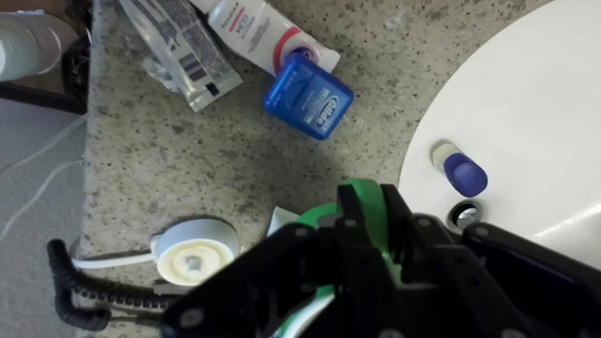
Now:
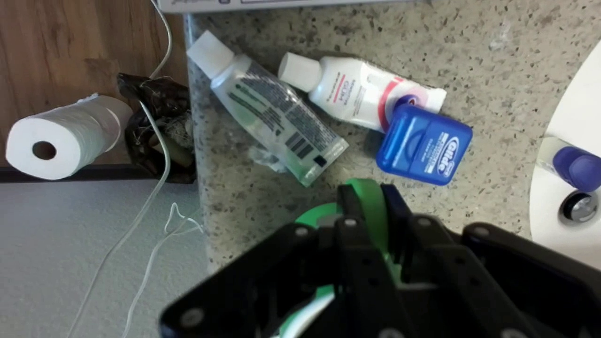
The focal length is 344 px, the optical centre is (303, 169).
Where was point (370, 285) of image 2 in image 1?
on the gripper
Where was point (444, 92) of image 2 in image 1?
[338, 55]
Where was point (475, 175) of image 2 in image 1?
[355, 142]
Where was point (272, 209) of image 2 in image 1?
[159, 126]
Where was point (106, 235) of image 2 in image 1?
[17, 159]
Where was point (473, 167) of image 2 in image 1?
[354, 134]
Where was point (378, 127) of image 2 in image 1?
[271, 70]
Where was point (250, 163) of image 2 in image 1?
[143, 74]
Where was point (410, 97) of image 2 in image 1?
[305, 50]
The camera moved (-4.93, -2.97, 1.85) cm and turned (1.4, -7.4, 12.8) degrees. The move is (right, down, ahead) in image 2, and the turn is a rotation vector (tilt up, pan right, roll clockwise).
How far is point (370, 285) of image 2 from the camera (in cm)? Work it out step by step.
In image 1: it moves with the camera, so can't triangulate
Depth: about 8.7 cm
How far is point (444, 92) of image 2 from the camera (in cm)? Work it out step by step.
In image 1: (338, 55)
Lens distortion: small
Corrected for the turn = (338, 55) rotated by (-1.4, 7.4, -12.8) degrees = (357, 52)
Shift in x = 357 - 444 = -87 px
Pixels from centre = 357 - 303 = 54 px
Depth = (focal length * move right - pixels from centre * move ahead) / shift = (344 * (-4.93) - 54 * 1.85) / (-87) = (-1695.92 - 99.9) / (-87) = -1795.82 / (-87) = 20.6 cm
